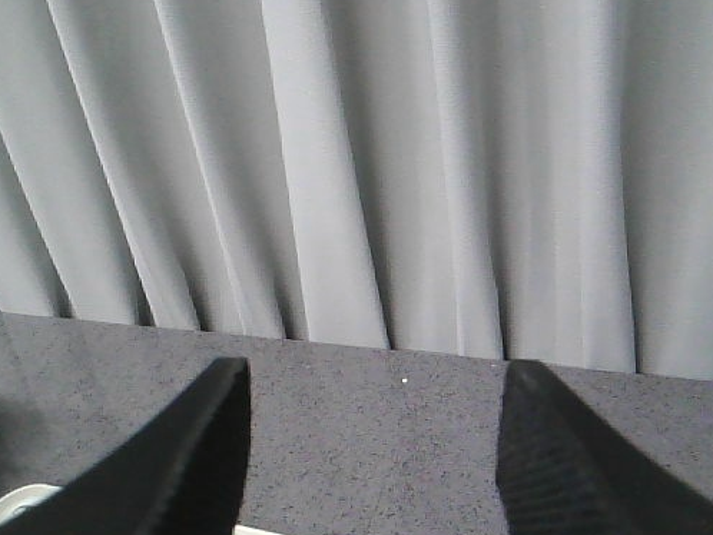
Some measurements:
**Depth to point (533, 281), please. Reply in plain English.**
Approximately 27.8 inches.

**Which of point (563, 379) and point (494, 498) is at the front, depth-wise? Reply in plain English.**
I'd say point (494, 498).

**What's the z-distance of the white curtain at (380, 113) from the camera? Reply in plain English.**
The camera is 26.4 inches from the white curtain at (380, 113).

**How far is it from point (400, 447) over to the white curtain at (380, 113)? Reply in plain English.**
~12.2 inches

**Guess how far point (400, 447) is from the lens. Reply in plain English.**
Depth: 25.1 inches.

**Could you estimate how far point (123, 86) is from the camera? Reply in plain English.**
Roughly 29.1 inches.

